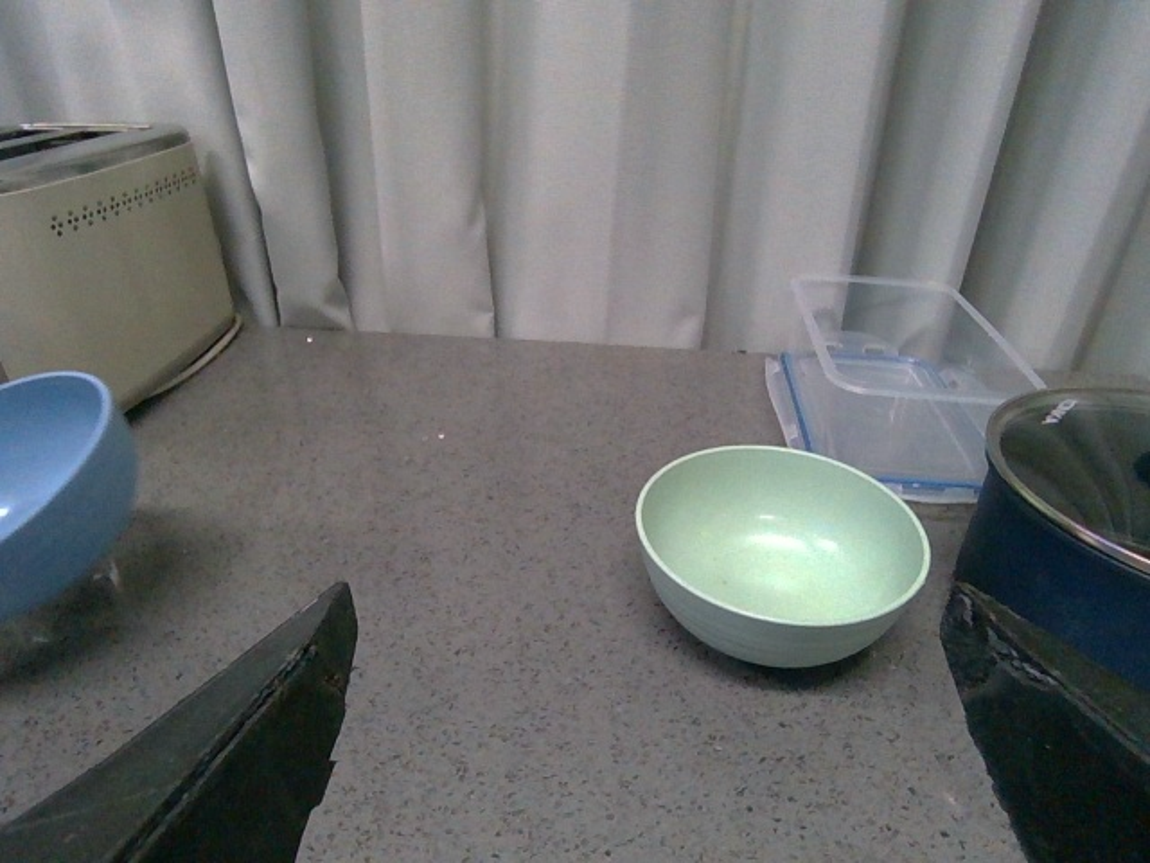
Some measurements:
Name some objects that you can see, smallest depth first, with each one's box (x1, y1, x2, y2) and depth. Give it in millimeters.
- dark blue pot: [956, 466, 1150, 690], 287 mm
- blue bowl: [0, 372, 138, 620], 379 mm
- light green bowl: [636, 446, 931, 667], 397 mm
- beige toaster: [0, 124, 239, 408], 519 mm
- gray curtain: [0, 0, 1150, 374], 585 mm
- clear plastic container: [767, 277, 1044, 502], 603 mm

